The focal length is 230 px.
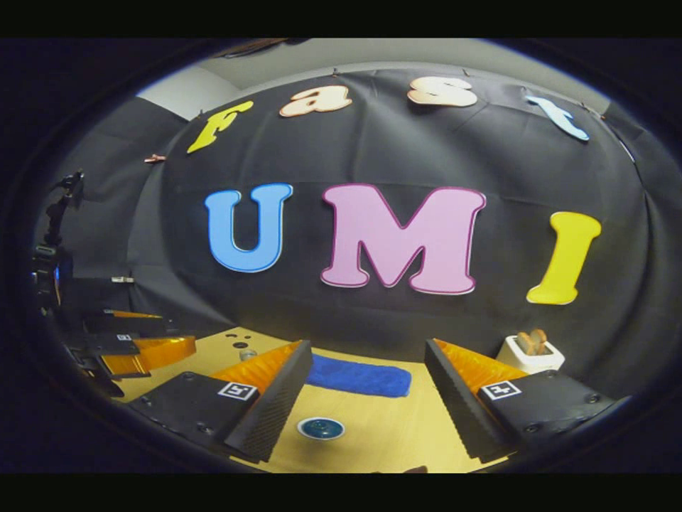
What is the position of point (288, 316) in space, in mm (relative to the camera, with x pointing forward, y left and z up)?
(669, 168, -209)

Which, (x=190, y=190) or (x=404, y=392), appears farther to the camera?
(x=190, y=190)

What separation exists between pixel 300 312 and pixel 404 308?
0.995 feet

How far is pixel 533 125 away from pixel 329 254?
0.804 m

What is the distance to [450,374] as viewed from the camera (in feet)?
0.278

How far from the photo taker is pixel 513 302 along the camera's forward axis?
442mm

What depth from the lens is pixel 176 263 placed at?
82.3 cm

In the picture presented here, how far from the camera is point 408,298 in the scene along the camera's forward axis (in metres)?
0.541

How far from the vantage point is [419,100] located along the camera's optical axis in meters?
0.536

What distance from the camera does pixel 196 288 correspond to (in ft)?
2.558

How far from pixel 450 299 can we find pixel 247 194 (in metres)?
0.712

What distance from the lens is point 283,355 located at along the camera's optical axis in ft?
0.386

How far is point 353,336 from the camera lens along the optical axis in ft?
2.018

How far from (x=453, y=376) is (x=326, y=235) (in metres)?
0.544

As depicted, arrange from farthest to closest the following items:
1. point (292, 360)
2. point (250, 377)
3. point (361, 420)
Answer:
1. point (361, 420)
2. point (292, 360)
3. point (250, 377)

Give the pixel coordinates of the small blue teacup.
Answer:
[321,427]

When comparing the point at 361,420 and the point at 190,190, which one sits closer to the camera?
the point at 361,420

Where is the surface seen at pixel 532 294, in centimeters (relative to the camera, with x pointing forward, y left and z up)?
(41.9, -48.7, -10.9)
